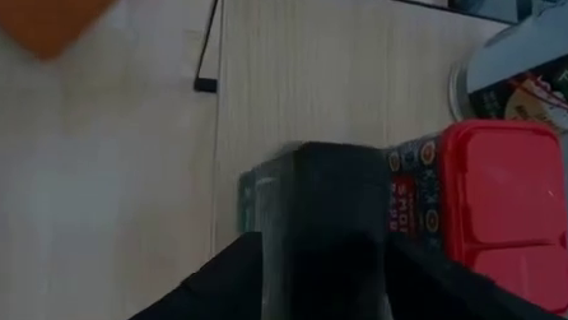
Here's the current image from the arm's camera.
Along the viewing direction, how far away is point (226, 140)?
19.5 centimetres

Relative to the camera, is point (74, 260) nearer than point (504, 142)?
No

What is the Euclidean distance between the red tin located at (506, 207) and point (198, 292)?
11.2 centimetres

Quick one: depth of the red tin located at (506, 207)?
13.7 centimetres

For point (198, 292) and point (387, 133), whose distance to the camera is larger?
Point (387, 133)

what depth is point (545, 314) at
6.3 centimetres

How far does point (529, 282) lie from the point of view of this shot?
13.6 centimetres

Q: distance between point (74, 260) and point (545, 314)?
30.2 centimetres

